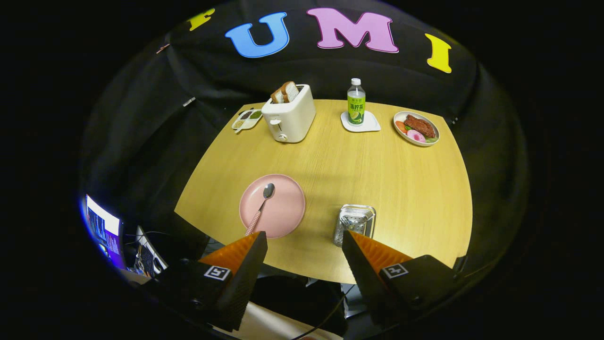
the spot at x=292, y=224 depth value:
38.0cm
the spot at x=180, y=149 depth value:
79.0cm
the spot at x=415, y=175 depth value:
38.4cm
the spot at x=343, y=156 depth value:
48.1cm
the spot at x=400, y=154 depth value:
43.7cm
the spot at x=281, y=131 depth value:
49.9cm
